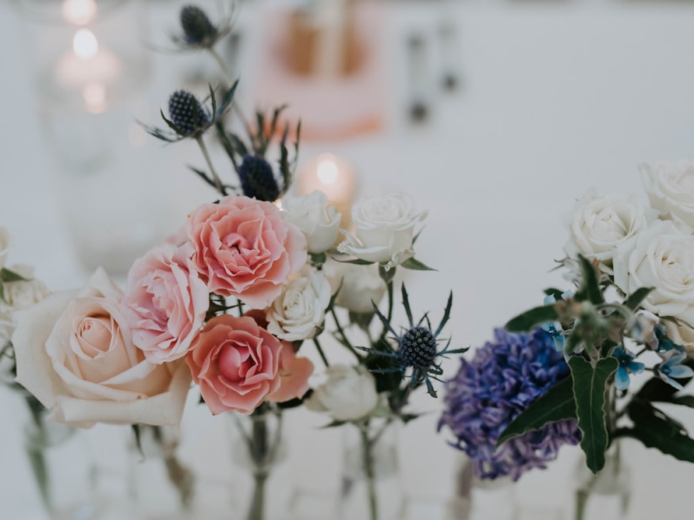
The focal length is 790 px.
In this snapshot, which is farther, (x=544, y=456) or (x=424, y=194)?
(x=424, y=194)

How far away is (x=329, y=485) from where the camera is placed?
725 millimetres

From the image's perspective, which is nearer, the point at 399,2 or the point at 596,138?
the point at 596,138

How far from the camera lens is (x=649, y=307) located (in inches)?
16.9

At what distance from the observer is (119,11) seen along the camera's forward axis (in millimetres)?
996

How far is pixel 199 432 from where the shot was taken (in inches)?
30.3

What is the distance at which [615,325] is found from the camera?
1.29ft

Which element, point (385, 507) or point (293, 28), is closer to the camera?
point (385, 507)

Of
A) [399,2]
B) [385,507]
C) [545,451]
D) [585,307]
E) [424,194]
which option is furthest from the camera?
[399,2]

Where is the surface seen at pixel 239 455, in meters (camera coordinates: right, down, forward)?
(-0.09, 0.16, 0.64)

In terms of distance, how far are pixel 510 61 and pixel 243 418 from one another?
0.88 meters

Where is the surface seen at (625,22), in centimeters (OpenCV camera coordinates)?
(47, -40, 133)

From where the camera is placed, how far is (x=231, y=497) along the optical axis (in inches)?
26.7

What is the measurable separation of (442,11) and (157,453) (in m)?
0.94

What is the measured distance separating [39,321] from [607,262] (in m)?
0.34

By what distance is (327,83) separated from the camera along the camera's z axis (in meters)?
1.22

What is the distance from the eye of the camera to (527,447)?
53 centimetres

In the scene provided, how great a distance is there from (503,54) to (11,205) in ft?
2.63

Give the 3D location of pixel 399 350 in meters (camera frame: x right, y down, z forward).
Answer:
(0.03, 0.05, 0.47)

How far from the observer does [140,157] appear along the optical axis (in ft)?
3.37

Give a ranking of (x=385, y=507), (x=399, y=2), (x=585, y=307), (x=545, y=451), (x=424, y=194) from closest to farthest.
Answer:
(x=585, y=307) < (x=545, y=451) < (x=385, y=507) < (x=424, y=194) < (x=399, y=2)

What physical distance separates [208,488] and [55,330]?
30 cm

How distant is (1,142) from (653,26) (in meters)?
1.07
